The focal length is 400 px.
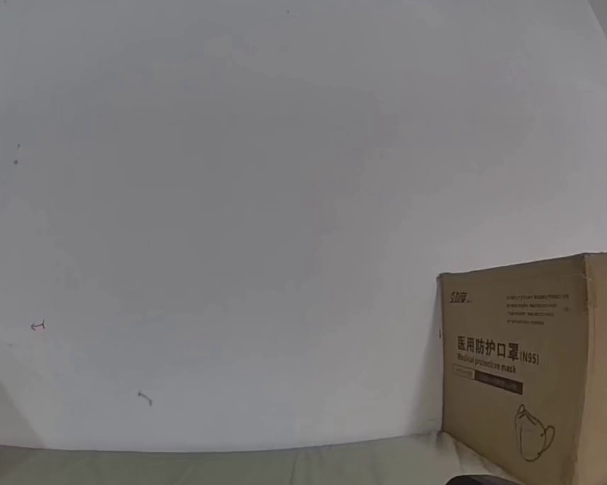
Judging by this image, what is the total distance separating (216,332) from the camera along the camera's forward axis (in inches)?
43.87

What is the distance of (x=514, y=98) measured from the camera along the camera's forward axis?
4.833ft

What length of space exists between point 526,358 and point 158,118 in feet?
4.01

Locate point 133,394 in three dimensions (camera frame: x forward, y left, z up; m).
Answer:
(1.036, 0.487, -0.447)

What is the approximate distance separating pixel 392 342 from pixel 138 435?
82.4 centimetres

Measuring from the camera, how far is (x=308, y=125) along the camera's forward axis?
4.168 ft

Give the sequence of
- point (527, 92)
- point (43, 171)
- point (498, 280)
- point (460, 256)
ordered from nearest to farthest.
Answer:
point (498, 280)
point (43, 171)
point (460, 256)
point (527, 92)

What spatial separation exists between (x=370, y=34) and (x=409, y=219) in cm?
70.2

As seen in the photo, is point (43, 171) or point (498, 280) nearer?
point (498, 280)

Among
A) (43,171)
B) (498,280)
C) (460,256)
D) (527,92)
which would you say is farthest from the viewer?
(527,92)

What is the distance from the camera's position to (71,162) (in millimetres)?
1109

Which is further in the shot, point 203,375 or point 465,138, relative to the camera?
point 465,138

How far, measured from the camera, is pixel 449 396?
117.0 cm

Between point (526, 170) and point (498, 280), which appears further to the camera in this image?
point (526, 170)

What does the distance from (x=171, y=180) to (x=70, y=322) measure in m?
0.54

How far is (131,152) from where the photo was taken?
115.1 cm

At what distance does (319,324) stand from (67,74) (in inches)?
46.94

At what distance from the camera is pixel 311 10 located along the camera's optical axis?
53.50 inches

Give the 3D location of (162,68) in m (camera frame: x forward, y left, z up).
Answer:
(1.217, 0.442, 0.597)

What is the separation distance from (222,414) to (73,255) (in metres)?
0.66

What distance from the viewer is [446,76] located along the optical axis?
141.5 centimetres

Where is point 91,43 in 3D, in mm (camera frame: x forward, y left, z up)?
(1188, 708, 741)

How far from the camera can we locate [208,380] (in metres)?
1.09
